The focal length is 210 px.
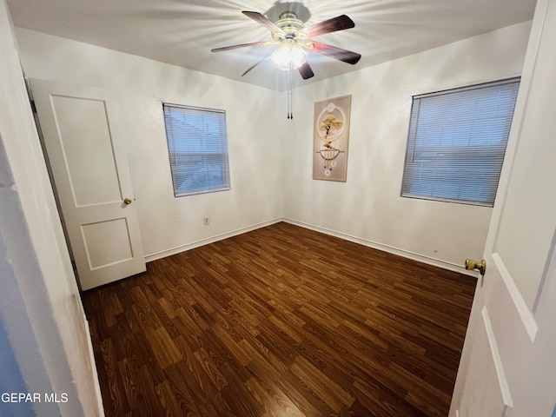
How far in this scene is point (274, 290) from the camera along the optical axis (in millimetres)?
2242

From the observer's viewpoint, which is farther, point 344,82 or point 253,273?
point 344,82

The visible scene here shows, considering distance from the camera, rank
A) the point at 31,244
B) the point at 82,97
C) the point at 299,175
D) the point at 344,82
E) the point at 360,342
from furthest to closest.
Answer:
the point at 299,175
the point at 344,82
the point at 82,97
the point at 360,342
the point at 31,244

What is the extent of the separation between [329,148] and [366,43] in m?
1.41

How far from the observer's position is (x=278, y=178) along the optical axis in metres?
4.23

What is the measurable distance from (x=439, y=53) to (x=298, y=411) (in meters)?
3.40

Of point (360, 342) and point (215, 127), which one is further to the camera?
point (215, 127)

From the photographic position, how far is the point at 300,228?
4.06 metres

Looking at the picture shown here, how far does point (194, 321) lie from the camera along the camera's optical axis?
1.84 meters

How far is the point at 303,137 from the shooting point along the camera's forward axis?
148 inches

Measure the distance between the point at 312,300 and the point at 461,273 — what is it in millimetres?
1836

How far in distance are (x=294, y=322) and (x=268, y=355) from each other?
0.37m

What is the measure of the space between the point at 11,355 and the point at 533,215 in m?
1.10

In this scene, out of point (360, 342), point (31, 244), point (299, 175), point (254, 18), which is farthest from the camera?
point (299, 175)

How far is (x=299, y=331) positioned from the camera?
1.73 metres

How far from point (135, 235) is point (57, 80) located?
65.9 inches

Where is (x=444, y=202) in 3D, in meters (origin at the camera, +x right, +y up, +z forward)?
(1.92, 0.07, 2.48)

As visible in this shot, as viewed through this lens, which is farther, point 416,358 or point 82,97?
point 82,97

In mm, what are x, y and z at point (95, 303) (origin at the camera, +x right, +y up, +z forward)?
(-1756, -913, 2062)

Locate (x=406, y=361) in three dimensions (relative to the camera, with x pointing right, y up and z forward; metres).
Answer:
(0.88, -1.05, 1.47)

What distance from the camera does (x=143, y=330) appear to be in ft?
5.73

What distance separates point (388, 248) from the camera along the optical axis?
3035 mm

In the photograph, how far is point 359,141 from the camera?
3.05 meters
